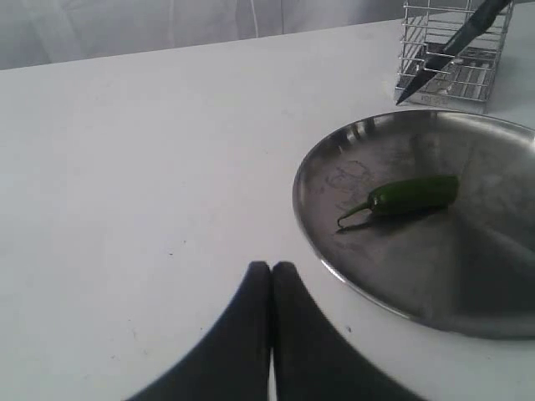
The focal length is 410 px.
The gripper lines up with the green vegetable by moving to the right.
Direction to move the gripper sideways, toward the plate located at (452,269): right.
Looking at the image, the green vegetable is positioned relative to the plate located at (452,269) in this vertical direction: up.
